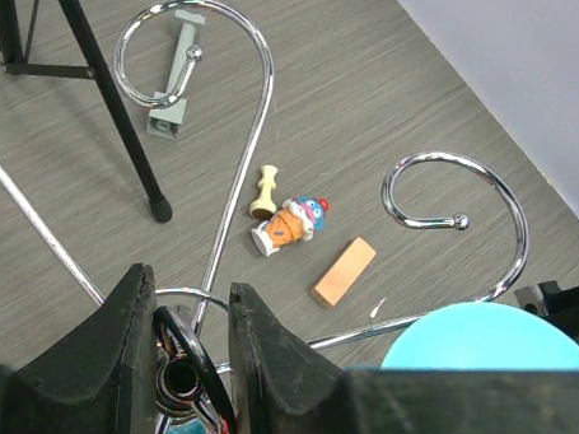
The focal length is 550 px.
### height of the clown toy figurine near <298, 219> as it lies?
It stands 37 mm high.

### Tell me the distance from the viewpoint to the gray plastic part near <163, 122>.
It's roughly 532 mm from the lens.

